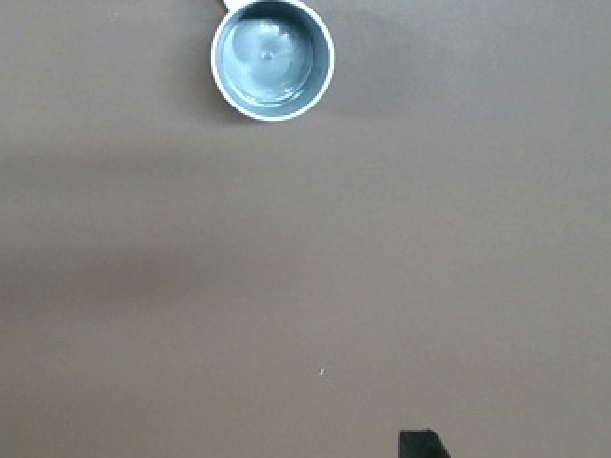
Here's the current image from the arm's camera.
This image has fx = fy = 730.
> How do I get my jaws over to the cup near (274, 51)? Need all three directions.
Right 4.5 cm, up 11.0 cm, forward 41.3 cm.
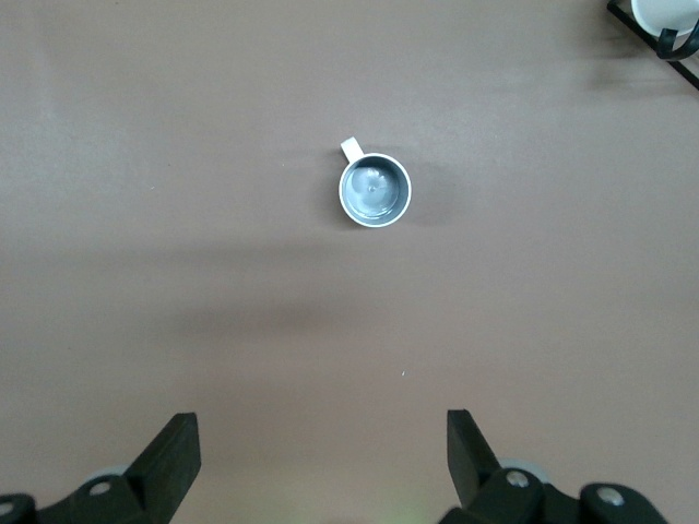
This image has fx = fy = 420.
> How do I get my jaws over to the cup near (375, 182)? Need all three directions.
Right 4.5 cm, up 12.0 cm, forward 40.8 cm.
